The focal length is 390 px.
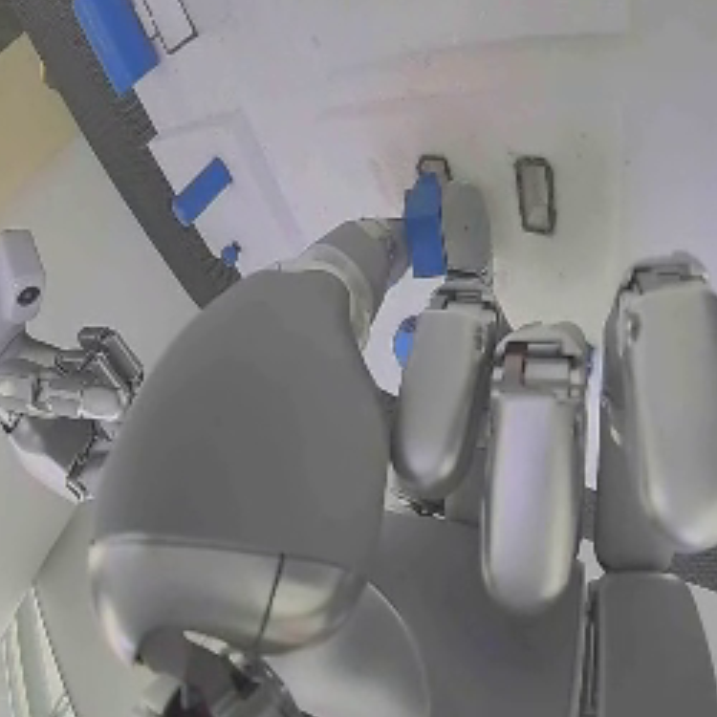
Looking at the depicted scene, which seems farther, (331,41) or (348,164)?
(348,164)

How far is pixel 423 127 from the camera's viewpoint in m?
0.122

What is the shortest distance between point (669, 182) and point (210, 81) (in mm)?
218

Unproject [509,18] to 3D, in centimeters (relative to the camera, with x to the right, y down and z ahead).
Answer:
(3.8, -6.8, 7.8)

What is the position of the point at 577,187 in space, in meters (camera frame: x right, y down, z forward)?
(0.066, -0.040, 0.100)

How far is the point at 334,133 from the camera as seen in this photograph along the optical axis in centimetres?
15.4

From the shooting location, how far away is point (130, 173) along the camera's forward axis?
42.7 cm

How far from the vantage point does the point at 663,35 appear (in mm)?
58

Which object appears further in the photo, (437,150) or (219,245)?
(219,245)

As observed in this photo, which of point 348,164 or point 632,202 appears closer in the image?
point 632,202

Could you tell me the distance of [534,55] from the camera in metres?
0.082

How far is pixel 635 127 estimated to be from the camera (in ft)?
0.254

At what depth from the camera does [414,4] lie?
0.090 meters

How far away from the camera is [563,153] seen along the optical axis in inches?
3.77

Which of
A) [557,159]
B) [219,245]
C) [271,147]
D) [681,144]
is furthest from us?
[219,245]

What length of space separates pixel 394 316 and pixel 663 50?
19.1cm

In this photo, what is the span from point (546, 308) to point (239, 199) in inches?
7.43

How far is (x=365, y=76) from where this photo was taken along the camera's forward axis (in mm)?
121

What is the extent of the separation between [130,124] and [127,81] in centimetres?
16.8

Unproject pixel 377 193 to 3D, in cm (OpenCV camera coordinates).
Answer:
(0.8, -5.7, 16.2)

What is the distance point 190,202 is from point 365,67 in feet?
0.432

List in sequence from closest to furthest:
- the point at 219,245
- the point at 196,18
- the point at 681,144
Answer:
the point at 681,144
the point at 196,18
the point at 219,245

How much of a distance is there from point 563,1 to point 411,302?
157 mm
